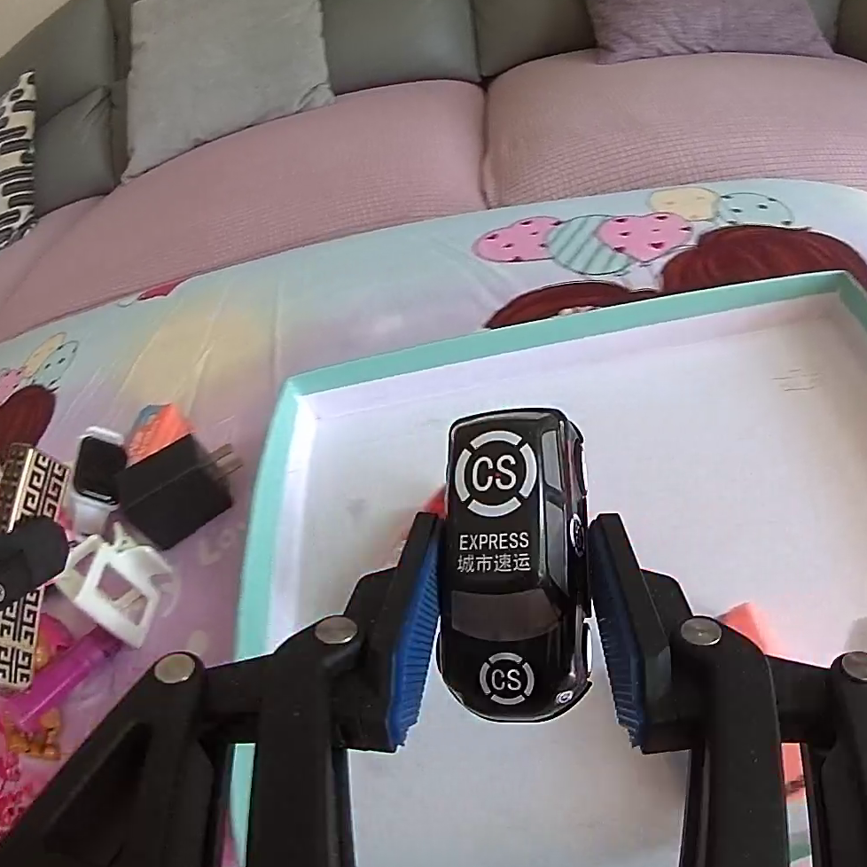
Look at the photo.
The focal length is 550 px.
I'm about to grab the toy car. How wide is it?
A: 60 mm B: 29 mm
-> B: 29 mm
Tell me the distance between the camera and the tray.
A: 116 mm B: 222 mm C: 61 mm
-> B: 222 mm
